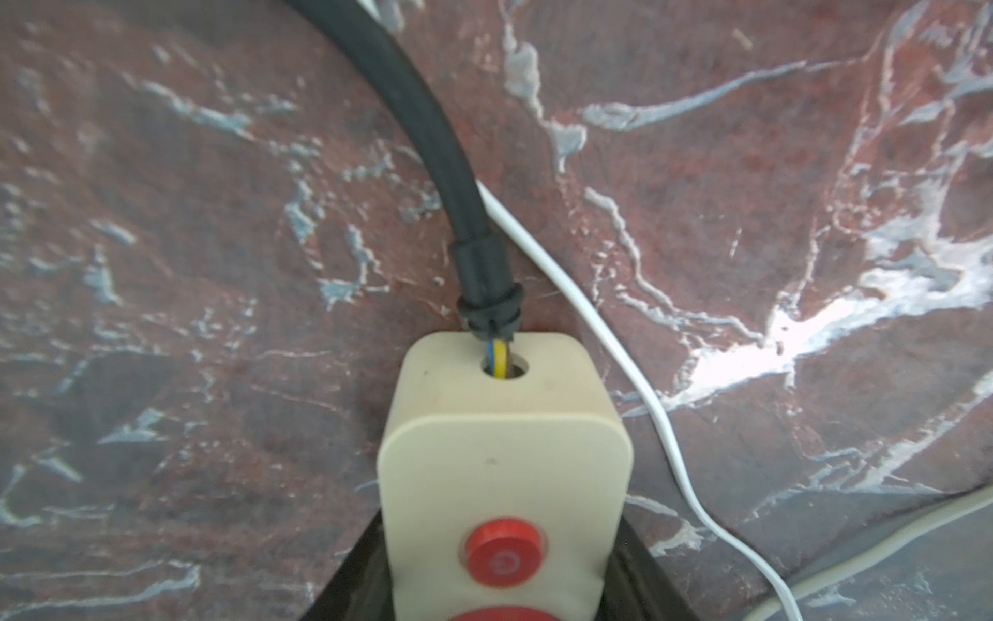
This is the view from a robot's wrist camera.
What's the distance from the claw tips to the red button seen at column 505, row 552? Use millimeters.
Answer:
30 millimeters, roughly.
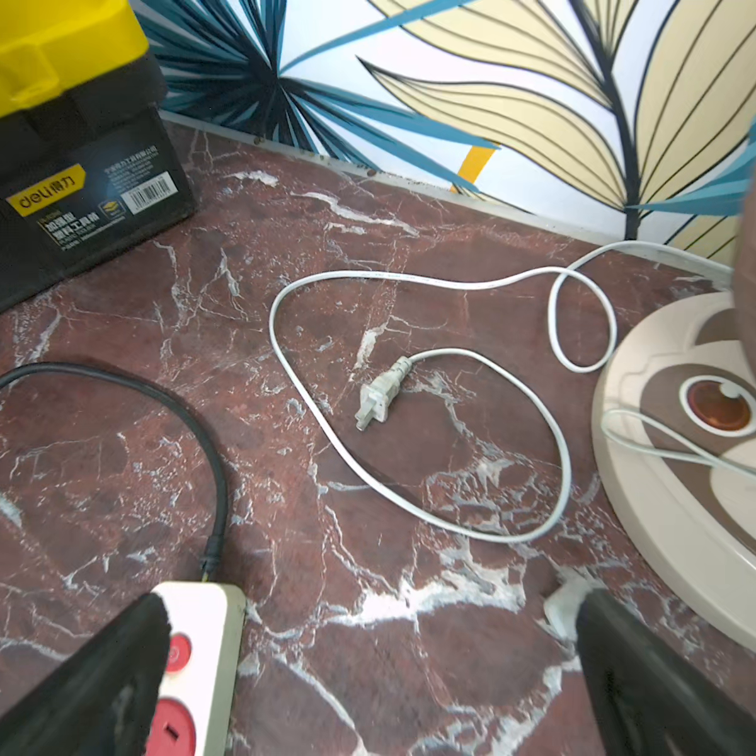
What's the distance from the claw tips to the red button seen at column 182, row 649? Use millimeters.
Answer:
177 millimeters, roughly.
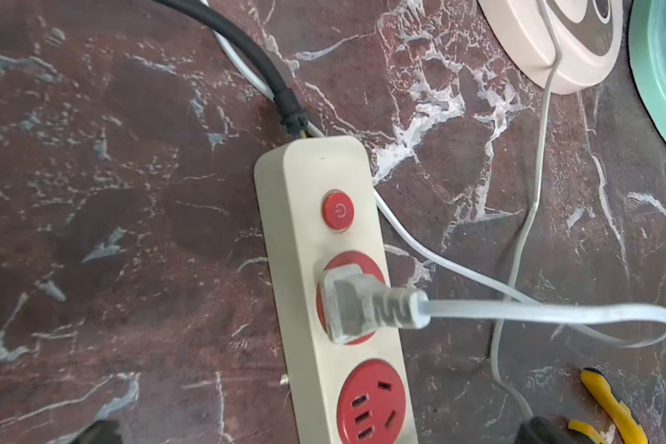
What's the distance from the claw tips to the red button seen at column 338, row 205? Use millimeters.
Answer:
98 millimeters, roughly.
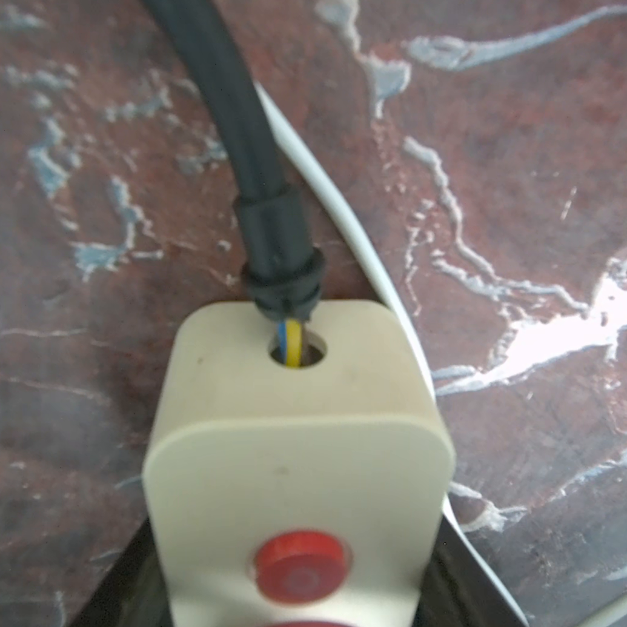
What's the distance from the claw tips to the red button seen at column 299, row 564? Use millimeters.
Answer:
30 millimeters, roughly.
